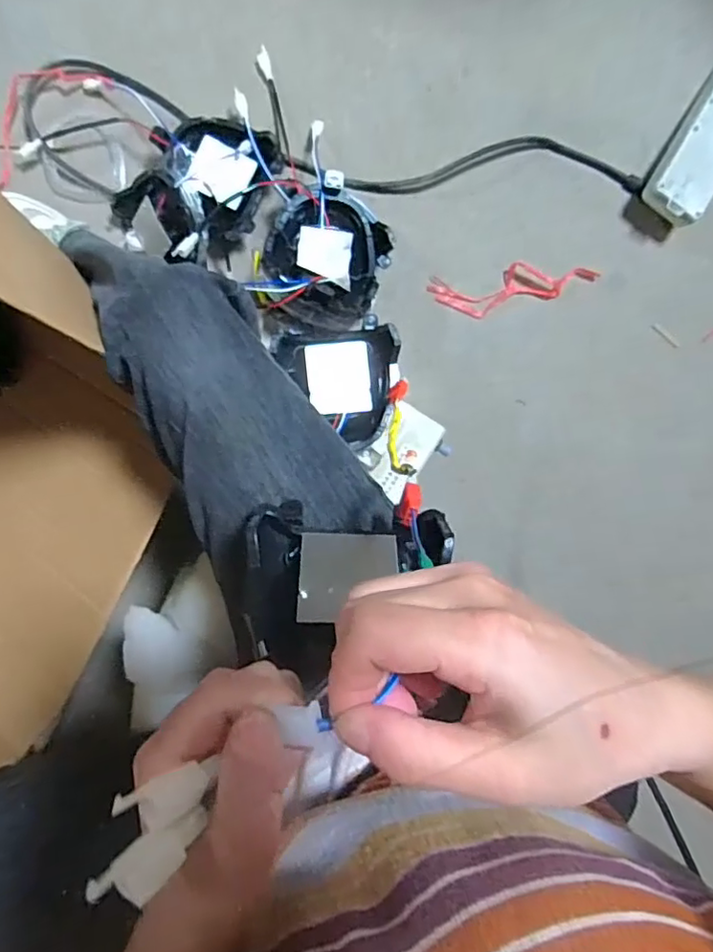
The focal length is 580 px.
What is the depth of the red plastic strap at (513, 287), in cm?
78.6
